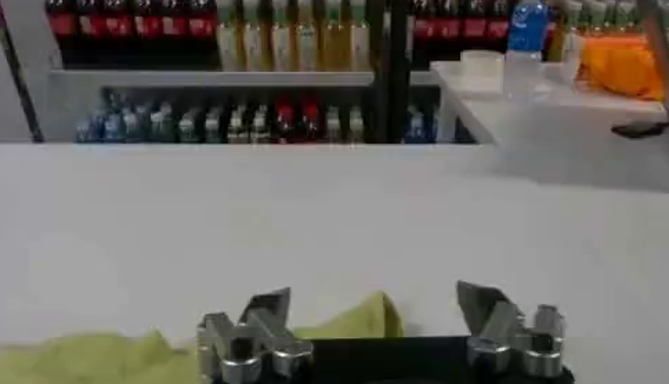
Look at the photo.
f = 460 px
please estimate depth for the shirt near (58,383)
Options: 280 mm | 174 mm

280 mm

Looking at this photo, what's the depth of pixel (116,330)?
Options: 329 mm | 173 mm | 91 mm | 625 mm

329 mm

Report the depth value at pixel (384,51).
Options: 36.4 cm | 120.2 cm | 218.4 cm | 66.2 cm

120.2 cm

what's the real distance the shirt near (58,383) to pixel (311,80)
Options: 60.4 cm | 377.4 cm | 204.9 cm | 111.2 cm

111.2 cm

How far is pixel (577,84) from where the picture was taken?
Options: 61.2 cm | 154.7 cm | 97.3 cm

97.3 cm

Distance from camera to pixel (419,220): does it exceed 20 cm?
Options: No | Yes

Yes

